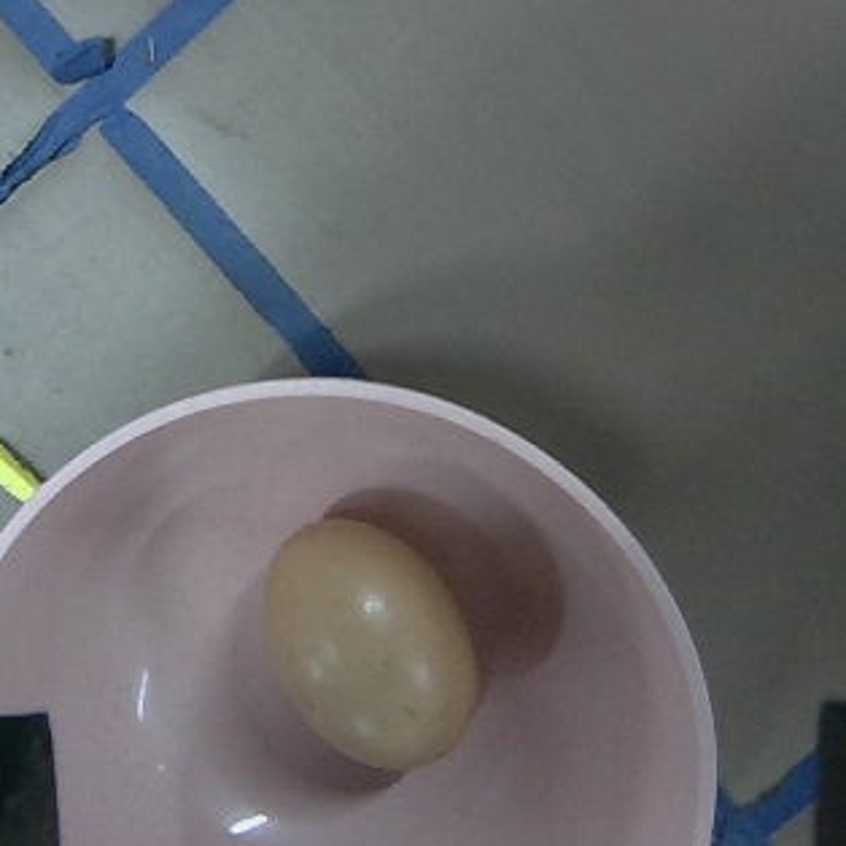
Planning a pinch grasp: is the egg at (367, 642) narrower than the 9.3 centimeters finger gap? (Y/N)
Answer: Y.
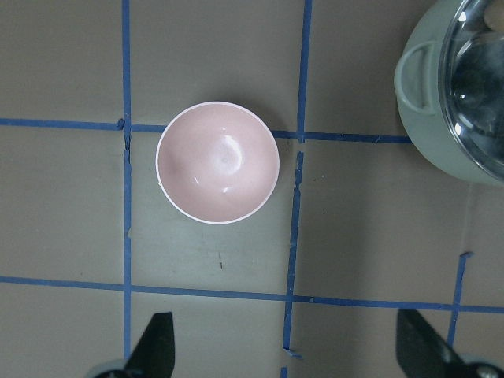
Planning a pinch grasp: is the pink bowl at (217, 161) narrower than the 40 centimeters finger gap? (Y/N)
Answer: Y.
